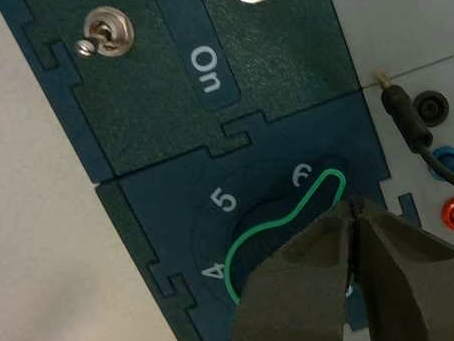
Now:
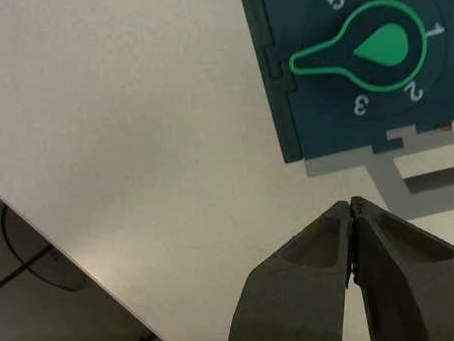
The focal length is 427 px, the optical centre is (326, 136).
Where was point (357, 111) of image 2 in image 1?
hidden
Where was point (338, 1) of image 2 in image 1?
[229, 202]
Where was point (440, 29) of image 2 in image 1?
hidden
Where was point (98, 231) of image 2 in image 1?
out of view
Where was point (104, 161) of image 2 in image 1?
[26, 324]
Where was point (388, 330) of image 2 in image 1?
on the gripper
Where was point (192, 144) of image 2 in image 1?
[121, 296]
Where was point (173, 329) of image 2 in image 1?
out of view
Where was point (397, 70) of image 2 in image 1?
hidden
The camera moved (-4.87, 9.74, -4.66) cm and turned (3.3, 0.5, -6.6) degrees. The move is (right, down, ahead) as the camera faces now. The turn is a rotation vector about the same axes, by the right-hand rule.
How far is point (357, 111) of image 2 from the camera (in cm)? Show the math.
Same point in image 1: hidden, so can't triangulate
Depth ≈ 22.2 cm
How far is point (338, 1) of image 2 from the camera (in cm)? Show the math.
Same point in image 1: (229, 202)
Lens distortion: small
Without the rotation = (229, 202) rotated by (-3.3, -0.5, 6.6) degrees = (216, 216)
Shift in y = 216 − 1 = 215 px
Pixels from centre = 216 − 136 = 80 px
Depth = (focal length × move down − pixels from centre × move ahead) ÷ shift = (427 × 9.74 − 80 × (-4.66)) ÷ 215 = (4158.98 − (-372.8)) ÷ 215 = 4531.78 ÷ 215 = 21.1 cm
